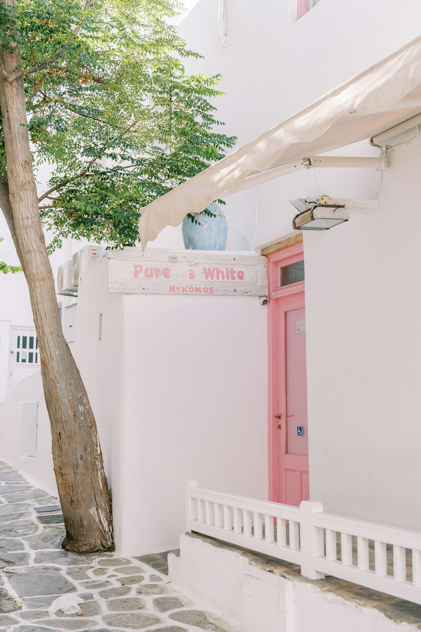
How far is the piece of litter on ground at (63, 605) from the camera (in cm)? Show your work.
Edges: (47, 610), (81, 612)
Real size ~ 29.9 cm
Size in the image = sqrt((81 - 47)**2 + (612 - 610)**2) = 34 px
Focal length ~ 590 px
Distance from the camera = focal length * real size / size in the image = 590 * 29.9 / 34 = 518.9 cm
